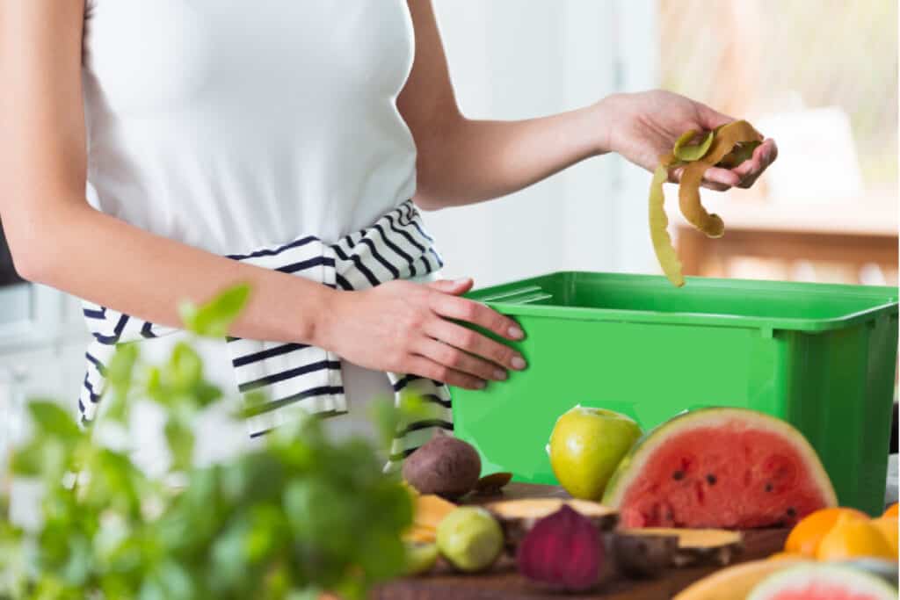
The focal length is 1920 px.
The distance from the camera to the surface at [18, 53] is 1.73 meters.
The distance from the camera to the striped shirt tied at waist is 1.85 meters.
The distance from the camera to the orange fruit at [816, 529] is 1.42 meters.
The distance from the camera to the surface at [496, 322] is 1.72 meters.
